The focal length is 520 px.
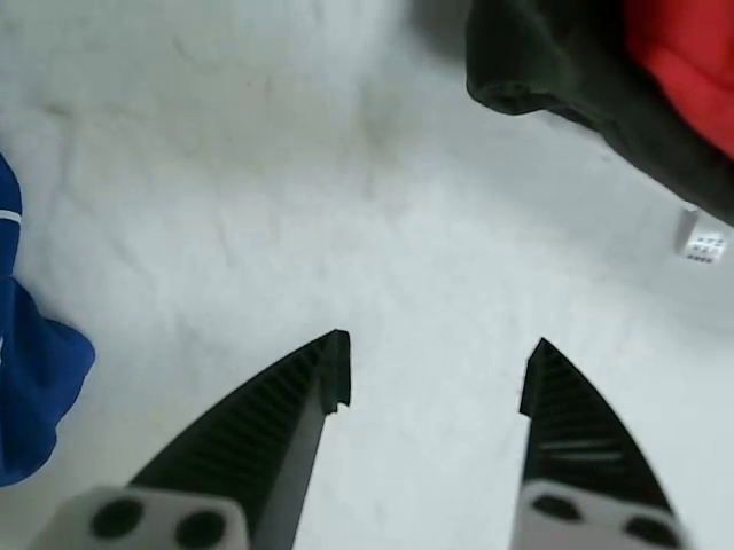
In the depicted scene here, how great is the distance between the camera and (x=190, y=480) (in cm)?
8.3

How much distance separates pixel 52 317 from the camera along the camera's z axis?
0.620ft

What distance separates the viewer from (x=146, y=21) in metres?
0.162

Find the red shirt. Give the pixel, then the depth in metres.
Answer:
(688, 57), 0.103 metres

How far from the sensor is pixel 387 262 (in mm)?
184

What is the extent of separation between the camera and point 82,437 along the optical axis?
0.666 feet

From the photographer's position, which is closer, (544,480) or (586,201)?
(544,480)

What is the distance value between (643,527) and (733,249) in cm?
14.9

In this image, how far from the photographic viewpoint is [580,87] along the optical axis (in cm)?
11.8

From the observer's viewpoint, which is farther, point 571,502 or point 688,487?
point 688,487

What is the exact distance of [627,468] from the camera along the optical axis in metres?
0.083

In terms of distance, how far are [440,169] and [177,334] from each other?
111mm

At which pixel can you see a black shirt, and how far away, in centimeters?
[552, 69], 11.8 centimeters

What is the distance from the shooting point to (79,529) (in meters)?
0.070

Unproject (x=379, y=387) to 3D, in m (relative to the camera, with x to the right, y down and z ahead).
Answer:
(0.007, 0.046, 0.198)

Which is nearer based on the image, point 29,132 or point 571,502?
point 571,502

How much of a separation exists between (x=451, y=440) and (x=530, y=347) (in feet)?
0.158

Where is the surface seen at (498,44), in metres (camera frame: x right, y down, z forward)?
(0.033, -0.054, 0.125)

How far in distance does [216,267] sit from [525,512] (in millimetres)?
137
